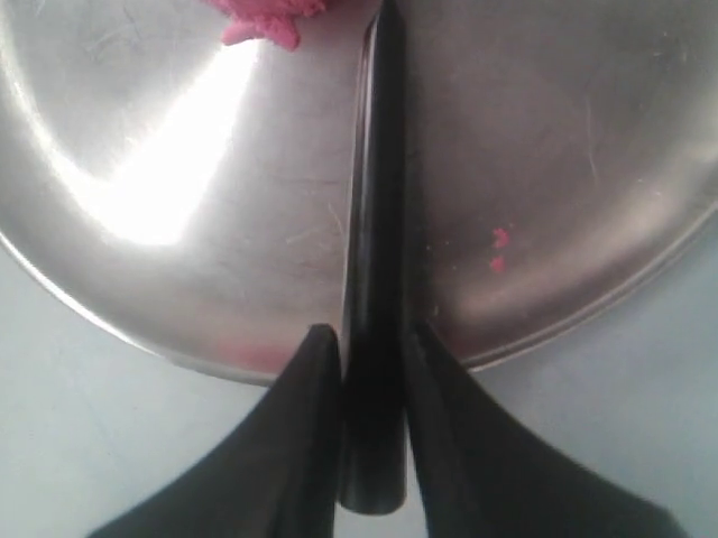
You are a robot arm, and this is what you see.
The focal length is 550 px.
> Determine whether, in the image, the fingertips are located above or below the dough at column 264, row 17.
Below.
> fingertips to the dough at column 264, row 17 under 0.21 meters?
Yes.
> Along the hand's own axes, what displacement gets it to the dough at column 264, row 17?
0.024 meters to the left; 0.077 meters up; 0.061 meters forward.
